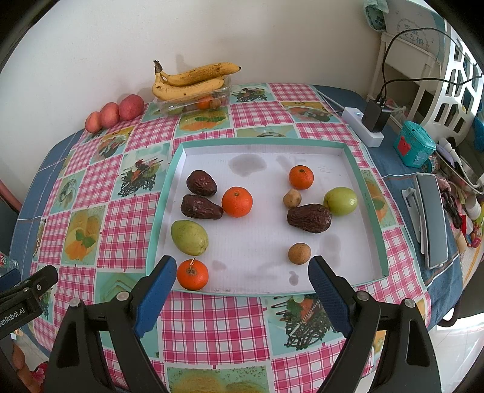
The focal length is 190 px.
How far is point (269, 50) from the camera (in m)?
0.386
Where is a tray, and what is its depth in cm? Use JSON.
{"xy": [246, 259], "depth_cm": 22.1}
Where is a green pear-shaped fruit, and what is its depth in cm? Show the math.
Position in the image: (189, 235)
Edges: (183, 252), (194, 222)
Span in pixels = sqrt((194 - 183)**2 + (252 - 222)**2) = 32 px
Actual span ~ 3.7 cm
Depth = focal length * actual span / span in pixels = 190 * 3.7 / 32 = 22.0 cm
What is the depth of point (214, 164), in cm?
30.3
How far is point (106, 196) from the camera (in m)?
0.291
